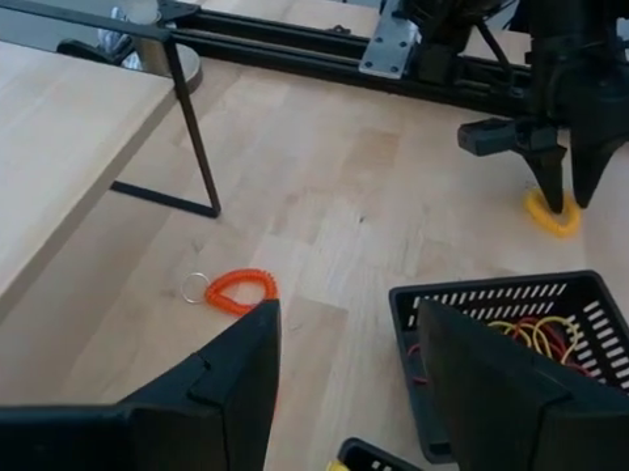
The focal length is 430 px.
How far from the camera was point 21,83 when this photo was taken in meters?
0.281

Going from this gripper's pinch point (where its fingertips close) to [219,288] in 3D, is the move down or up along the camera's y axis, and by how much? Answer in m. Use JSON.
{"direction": "down", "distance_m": 0.025}

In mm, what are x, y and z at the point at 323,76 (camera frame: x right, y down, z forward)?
(10, -194, 517)

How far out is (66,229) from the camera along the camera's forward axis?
8.63 inches

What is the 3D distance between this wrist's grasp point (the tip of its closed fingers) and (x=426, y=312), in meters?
0.020

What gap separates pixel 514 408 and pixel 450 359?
0.022 metres

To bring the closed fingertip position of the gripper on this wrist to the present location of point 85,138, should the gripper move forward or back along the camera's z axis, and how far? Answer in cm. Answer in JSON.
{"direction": "forward", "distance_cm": 14.1}

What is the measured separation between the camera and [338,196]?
0.415m

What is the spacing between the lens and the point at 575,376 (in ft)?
0.220

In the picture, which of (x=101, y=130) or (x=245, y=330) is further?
(x=101, y=130)

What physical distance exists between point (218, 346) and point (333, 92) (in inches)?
18.59

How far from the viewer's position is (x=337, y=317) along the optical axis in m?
0.344

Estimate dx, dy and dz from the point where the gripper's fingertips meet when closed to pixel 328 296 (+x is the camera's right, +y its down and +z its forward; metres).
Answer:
(0.003, 0.031, 0.245)

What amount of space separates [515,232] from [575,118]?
110mm

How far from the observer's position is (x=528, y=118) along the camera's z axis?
1.213 ft

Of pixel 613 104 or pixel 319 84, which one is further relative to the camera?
pixel 319 84

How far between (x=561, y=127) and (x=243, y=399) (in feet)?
1.246

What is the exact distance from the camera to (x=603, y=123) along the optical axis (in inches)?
12.38

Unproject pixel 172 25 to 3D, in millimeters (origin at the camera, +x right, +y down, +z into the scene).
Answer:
(-188, -277, 556)

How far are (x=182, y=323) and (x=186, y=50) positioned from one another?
35.7 cm

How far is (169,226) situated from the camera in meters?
0.395

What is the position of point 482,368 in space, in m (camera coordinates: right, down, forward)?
(0.029, 0.023, 0.074)

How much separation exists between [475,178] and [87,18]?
0.357 metres

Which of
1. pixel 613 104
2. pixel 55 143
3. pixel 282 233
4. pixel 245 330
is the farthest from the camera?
pixel 282 233

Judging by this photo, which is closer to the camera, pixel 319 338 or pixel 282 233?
pixel 319 338

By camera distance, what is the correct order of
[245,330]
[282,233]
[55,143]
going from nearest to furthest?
[245,330] < [55,143] < [282,233]

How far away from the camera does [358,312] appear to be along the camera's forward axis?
1.139ft
